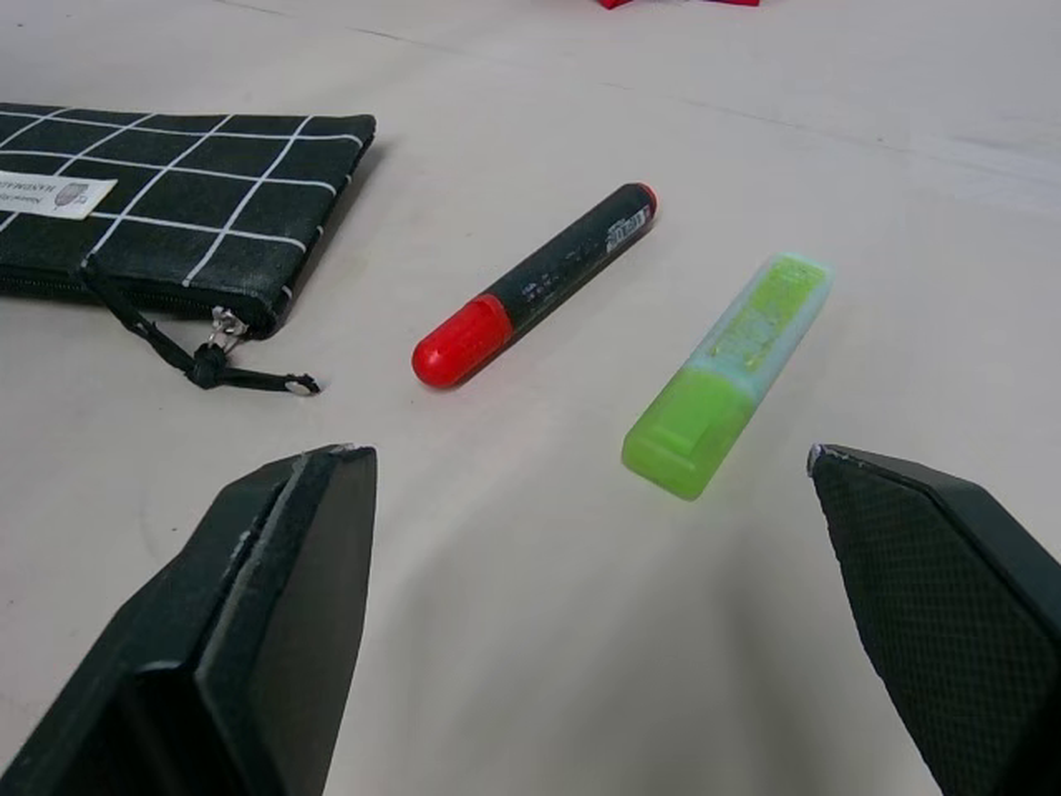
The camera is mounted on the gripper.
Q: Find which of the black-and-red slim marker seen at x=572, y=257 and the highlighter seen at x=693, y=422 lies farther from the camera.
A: black-and-red slim marker
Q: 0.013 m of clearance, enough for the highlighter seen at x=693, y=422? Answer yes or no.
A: No
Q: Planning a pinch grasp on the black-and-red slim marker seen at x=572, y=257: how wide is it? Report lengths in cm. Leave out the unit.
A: 2
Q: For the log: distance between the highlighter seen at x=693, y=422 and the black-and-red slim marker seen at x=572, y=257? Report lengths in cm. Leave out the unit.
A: 7
